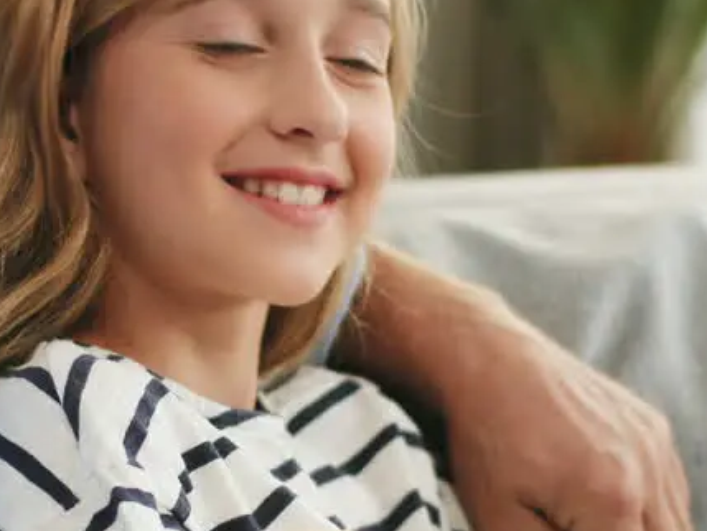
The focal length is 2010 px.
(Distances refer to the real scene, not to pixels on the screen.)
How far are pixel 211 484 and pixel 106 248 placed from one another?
0.68 feet

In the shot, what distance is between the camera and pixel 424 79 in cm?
469

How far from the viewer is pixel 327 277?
4.49 ft

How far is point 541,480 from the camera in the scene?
140cm

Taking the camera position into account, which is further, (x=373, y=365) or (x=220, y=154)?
(x=373, y=365)

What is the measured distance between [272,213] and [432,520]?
26cm

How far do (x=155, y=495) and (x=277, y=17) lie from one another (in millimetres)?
336

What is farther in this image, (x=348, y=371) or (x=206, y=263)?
(x=348, y=371)

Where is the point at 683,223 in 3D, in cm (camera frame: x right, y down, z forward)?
(27, -3, 168)

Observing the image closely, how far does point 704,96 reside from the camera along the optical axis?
3.95m

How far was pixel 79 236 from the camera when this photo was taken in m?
1.33

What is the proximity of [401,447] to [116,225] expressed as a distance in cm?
26

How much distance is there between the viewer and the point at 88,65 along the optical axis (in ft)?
4.49

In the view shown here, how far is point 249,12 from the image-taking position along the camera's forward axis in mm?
1316

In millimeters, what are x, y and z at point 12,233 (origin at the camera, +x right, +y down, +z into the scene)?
(-226, -21, 1328)

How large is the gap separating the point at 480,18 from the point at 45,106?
357 centimetres

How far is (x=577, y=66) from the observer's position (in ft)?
12.5

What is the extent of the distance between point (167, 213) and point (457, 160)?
3500 mm

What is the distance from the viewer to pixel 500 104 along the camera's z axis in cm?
474

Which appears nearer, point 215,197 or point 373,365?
point 215,197

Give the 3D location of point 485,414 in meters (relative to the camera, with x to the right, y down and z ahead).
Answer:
(0.09, 0.11, 1.44)
